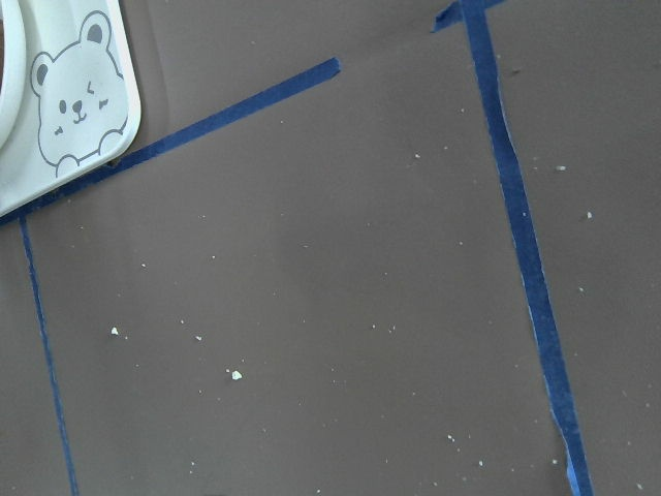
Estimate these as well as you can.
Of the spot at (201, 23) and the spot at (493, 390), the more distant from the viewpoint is the spot at (201, 23).
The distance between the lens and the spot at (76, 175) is 36.1 cm.
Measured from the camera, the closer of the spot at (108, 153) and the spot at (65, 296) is the spot at (108, 153).
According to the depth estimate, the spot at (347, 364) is 26.9 cm from the camera.
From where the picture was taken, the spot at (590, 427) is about 21.1 cm away.
